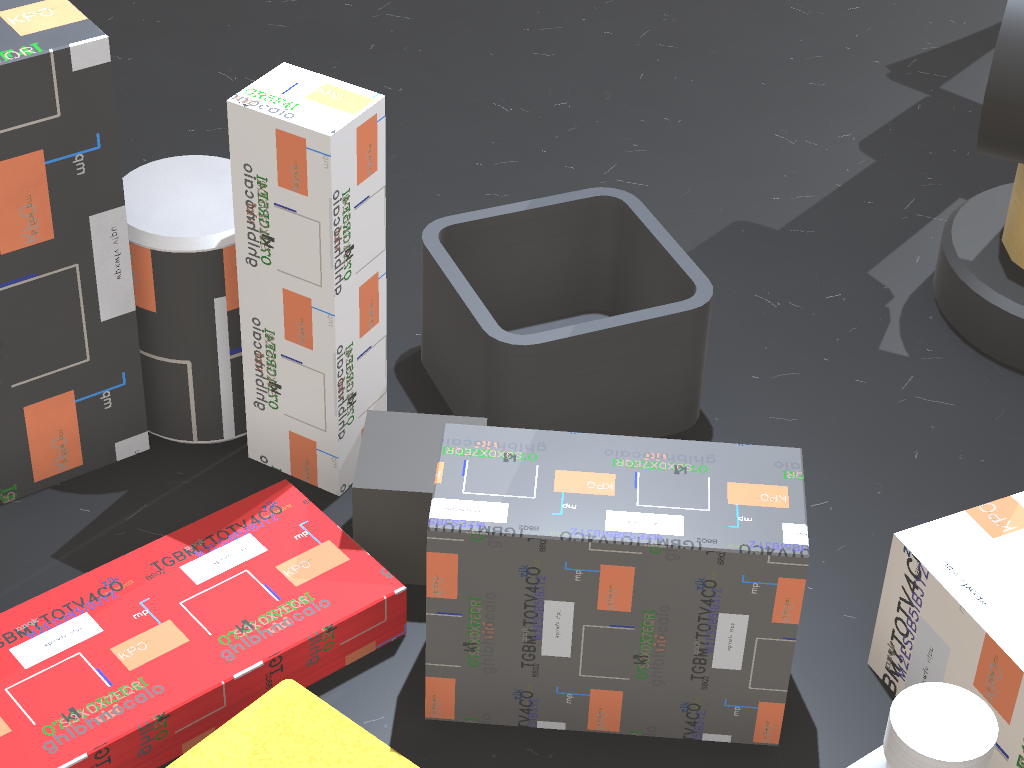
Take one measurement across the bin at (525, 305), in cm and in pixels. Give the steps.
True size ≈ 13.3 cm
Edges: (421, 298), (709, 318)
Size in the image = √((709 − 421)² + (318 − 298)²) = 289 px
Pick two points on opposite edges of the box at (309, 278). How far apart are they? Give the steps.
True size ≈ 6.1 cm
Edges: (238, 280), (385, 277)
Size in the image = √((385 − 238)² + (280 − 277)²) = 147 px
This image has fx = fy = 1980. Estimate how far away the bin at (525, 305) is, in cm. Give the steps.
Depth = focal length × true size ÷ size in the image = 1980 × 13.3 ÷ 289 = 91.1 cm
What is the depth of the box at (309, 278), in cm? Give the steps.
Depth = focal length × true size ÷ size in the image = 1980 × 6.1 ÷ 147 = 82.2 cm
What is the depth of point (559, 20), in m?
1.22
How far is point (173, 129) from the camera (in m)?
1.10
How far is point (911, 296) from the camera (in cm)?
99.6
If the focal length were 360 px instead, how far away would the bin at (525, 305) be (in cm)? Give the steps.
Depth = focal length × true size ÷ size in the image = 360 × 13.3 ÷ 289 = 16.6 cm
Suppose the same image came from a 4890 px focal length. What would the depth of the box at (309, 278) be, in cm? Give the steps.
Depth = focal length × true size ÷ size in the image = 4890 × 6.1 ÷ 147 = 202.9 cm
